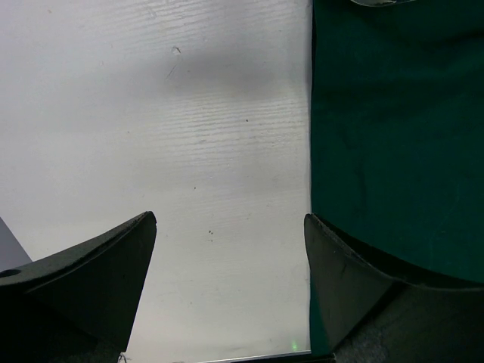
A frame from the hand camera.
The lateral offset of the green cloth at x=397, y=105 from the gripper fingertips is 4.7 inches right.
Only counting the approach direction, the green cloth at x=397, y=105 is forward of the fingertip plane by 4.0 inches.
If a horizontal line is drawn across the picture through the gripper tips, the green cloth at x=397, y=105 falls above it.
